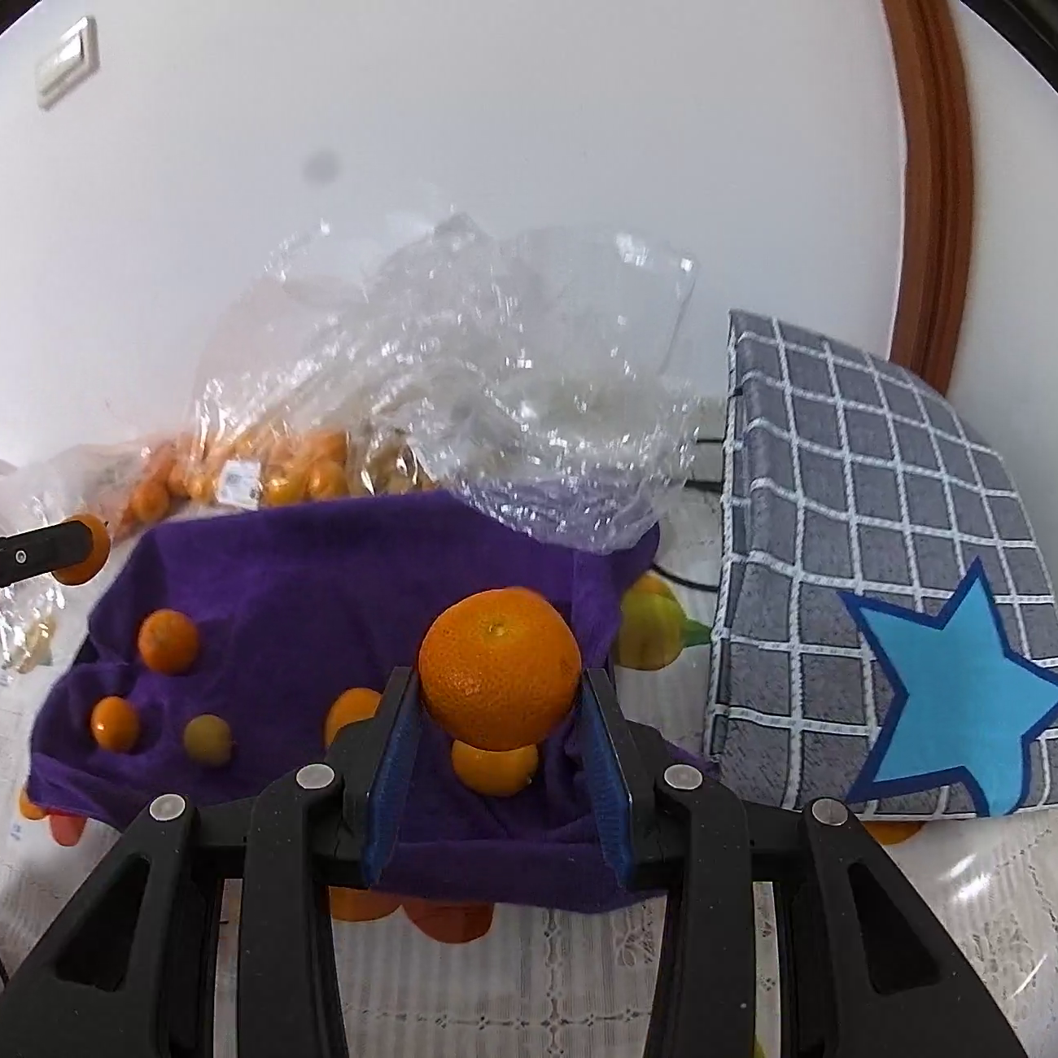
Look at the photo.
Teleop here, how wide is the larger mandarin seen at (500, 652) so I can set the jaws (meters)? Approx. 0.037 m.
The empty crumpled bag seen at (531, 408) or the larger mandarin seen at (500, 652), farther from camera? The empty crumpled bag.
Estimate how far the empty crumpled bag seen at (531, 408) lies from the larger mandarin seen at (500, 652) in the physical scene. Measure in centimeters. Approx. 22.2 cm.
